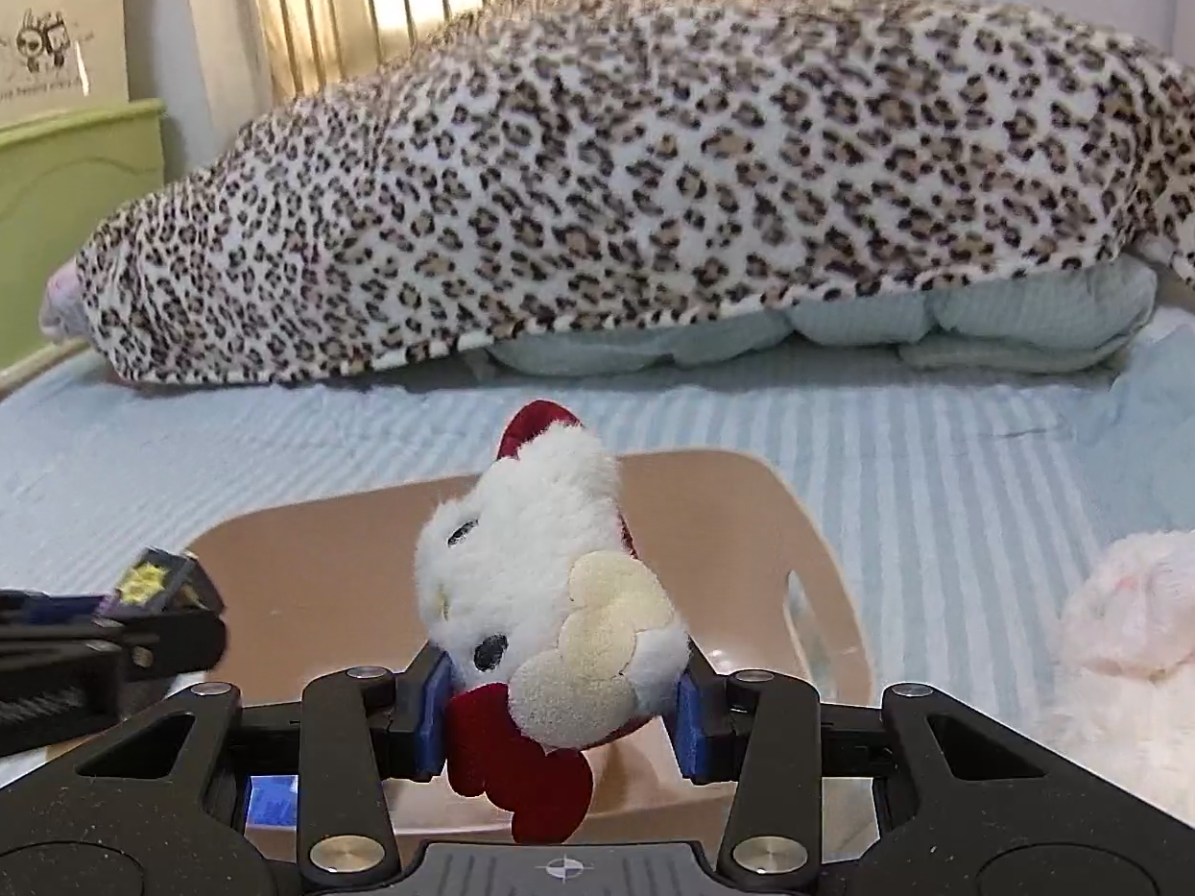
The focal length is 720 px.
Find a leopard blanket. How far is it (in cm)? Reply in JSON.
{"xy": [602, 155], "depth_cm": 57.5}
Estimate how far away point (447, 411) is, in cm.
66.4
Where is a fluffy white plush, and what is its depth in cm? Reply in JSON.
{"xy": [532, 593], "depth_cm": 11.2}
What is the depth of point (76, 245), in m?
1.139
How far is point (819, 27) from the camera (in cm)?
52.2
